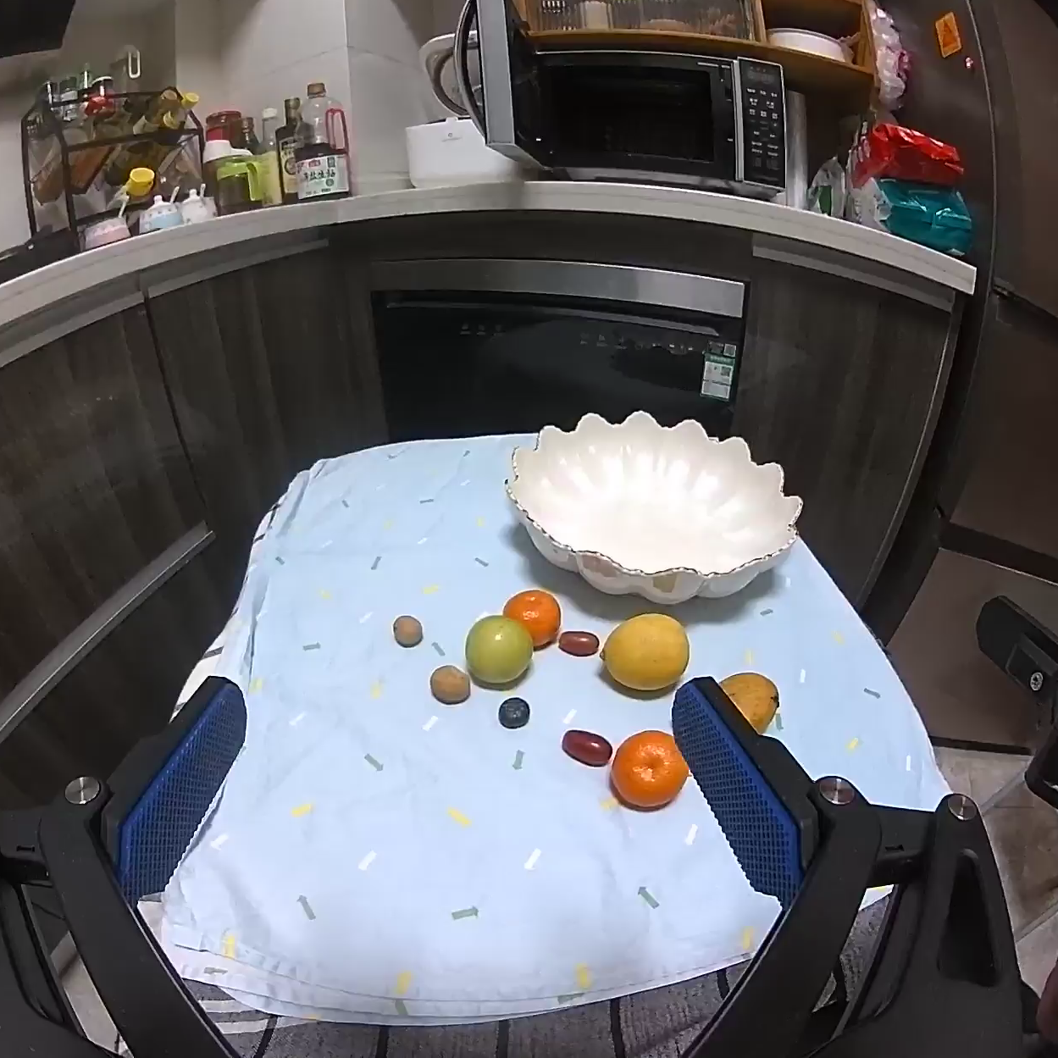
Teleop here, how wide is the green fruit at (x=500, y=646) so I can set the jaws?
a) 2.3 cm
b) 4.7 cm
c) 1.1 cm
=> b
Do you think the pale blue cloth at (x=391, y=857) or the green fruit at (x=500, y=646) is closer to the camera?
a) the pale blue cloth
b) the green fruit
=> a
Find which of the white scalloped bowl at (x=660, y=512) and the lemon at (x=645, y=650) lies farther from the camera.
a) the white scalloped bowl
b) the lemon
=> a
